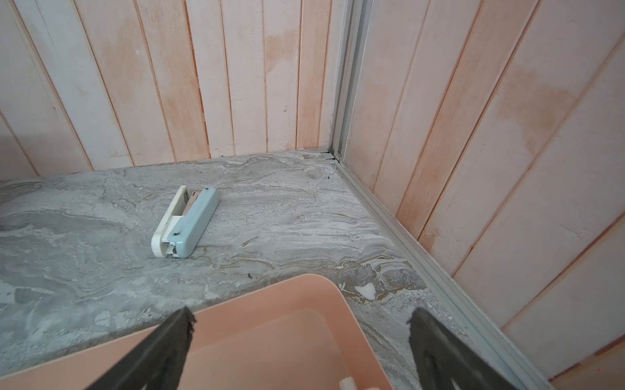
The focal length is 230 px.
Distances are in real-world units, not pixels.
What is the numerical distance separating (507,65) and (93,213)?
510 mm

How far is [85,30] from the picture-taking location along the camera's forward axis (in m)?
0.301

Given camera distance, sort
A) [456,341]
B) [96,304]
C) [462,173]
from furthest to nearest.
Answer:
[462,173], [96,304], [456,341]

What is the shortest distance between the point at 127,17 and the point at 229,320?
405 mm

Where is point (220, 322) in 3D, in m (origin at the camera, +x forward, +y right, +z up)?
(0.181, -0.074, -0.095)

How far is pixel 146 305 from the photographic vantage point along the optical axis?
8.27 inches

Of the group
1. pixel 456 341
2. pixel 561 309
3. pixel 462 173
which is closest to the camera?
pixel 456 341

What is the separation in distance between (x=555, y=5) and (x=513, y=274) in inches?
9.27

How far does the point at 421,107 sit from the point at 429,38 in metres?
0.080

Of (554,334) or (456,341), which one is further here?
(554,334)

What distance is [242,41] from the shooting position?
0.371m

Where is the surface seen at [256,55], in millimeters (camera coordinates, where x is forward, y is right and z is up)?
(388, -98, 224)

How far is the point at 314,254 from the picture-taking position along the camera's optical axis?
0.910ft

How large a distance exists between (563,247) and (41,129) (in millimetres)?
676

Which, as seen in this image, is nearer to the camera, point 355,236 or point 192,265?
point 192,265

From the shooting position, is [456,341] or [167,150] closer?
[456,341]

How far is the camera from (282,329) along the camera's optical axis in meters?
0.205

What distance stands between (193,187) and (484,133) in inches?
15.50

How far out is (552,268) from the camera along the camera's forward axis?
229 millimetres

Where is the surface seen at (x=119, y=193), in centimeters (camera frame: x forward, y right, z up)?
(32.6, -28.8, 0.2)

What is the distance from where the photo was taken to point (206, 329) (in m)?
0.178

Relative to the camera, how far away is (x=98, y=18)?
11.80 inches

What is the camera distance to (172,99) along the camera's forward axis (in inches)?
14.81
